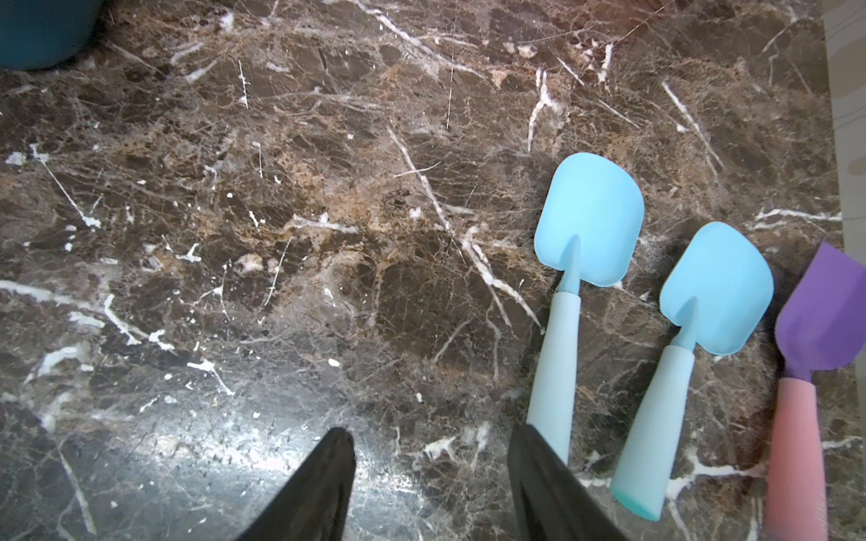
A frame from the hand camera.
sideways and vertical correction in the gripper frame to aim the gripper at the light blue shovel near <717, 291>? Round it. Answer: Move the gripper 0.20 m right and 0.02 m down.
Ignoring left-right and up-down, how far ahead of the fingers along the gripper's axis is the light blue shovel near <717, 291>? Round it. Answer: Close to 0.13 m.
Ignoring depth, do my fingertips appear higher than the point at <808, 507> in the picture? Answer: Yes.
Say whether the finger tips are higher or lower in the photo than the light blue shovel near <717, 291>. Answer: In the photo, the finger tips appear lower than the light blue shovel near <717, 291>.
